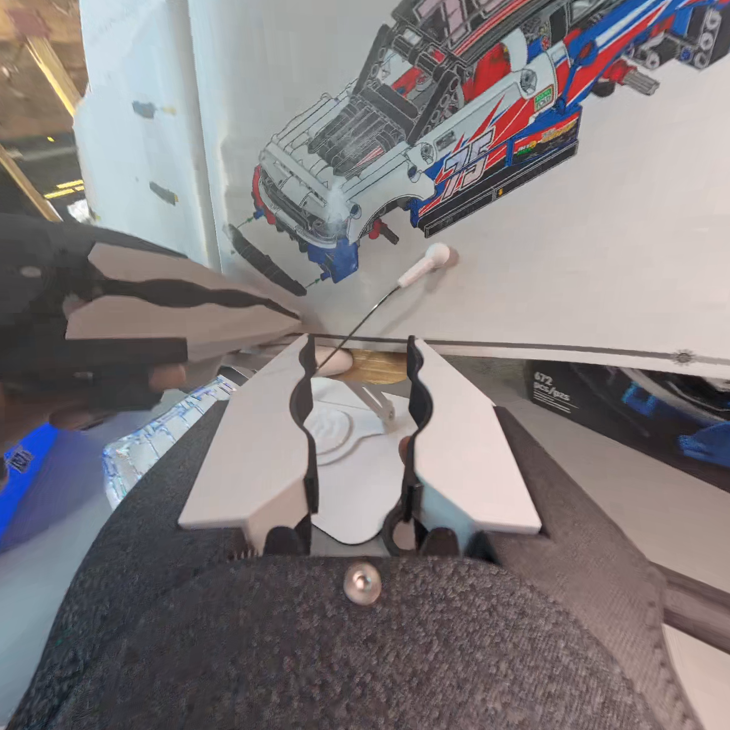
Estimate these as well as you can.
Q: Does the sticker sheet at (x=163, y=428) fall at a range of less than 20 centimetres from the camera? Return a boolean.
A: False
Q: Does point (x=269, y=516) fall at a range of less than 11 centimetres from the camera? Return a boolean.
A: True
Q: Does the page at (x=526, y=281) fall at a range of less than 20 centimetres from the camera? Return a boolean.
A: True
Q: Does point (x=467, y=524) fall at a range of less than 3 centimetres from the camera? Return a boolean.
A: False
